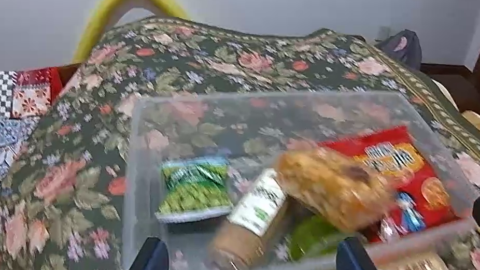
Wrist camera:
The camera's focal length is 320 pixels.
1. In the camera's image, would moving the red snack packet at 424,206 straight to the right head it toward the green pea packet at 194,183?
no
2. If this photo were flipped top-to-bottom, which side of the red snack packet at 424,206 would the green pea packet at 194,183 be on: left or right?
left
